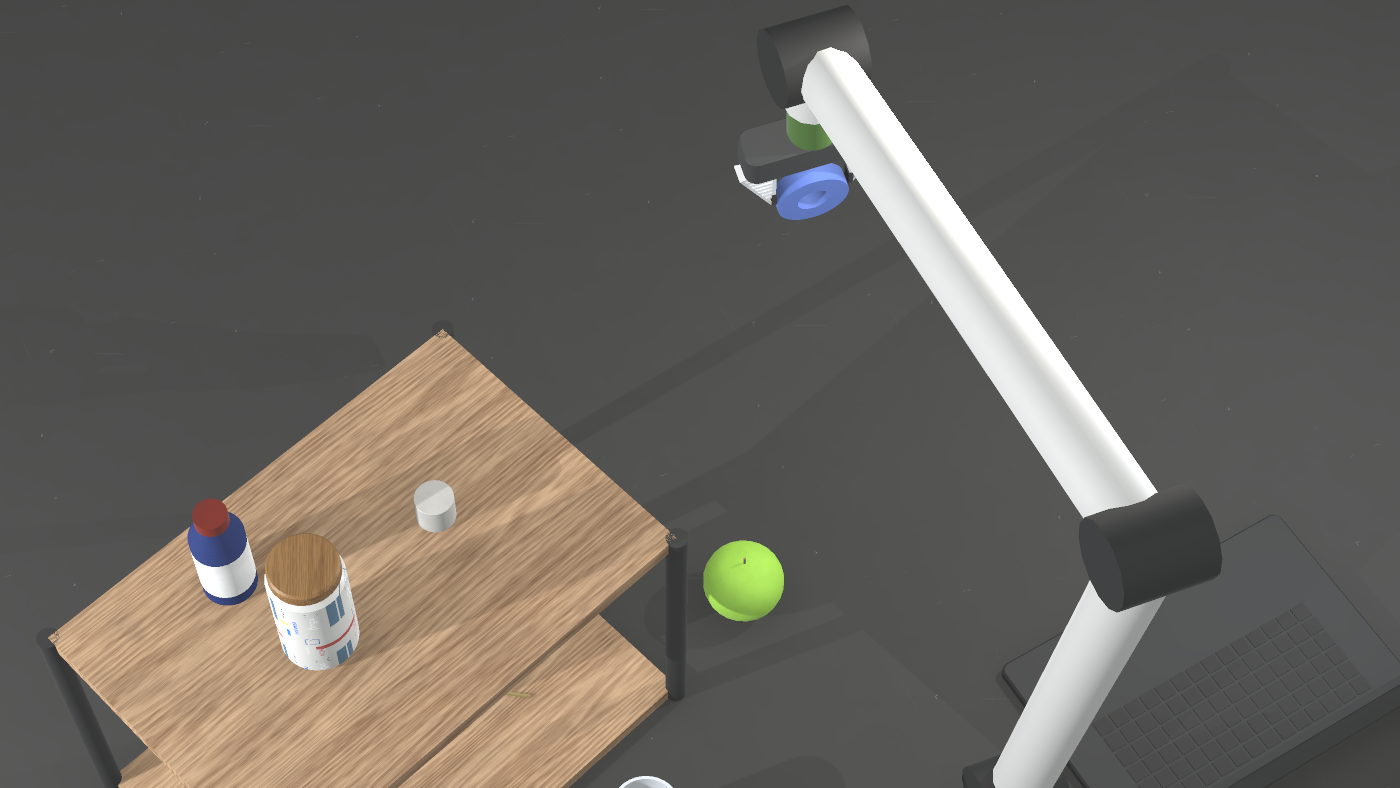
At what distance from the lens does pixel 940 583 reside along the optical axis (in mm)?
2631

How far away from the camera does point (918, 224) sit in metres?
2.069

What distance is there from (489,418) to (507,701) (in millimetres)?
335

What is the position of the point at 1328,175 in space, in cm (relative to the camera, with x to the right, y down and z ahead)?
(71.4, -24.8, 291.5)

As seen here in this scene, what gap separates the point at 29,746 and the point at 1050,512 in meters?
1.061

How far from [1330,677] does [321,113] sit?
128.3 cm

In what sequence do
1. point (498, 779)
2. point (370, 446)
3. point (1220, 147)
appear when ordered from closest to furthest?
point (370, 446) → point (498, 779) → point (1220, 147)

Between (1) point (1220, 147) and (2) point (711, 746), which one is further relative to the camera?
(1) point (1220, 147)

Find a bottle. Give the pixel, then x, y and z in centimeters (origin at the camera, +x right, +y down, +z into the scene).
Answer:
(221, 554), at (-40.6, 13.6, 217.9)

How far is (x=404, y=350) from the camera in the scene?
2.775 meters

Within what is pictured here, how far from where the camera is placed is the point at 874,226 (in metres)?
2.870

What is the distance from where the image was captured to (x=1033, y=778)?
90.07 inches

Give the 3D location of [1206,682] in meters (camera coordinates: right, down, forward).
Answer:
(0.506, 0.288, 2.561)

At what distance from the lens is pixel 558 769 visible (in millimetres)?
2500

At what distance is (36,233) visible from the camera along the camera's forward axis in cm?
285.1

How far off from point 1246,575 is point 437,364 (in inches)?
34.08

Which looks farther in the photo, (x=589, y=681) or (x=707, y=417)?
(x=707, y=417)

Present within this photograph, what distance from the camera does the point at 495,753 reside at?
2.508 meters
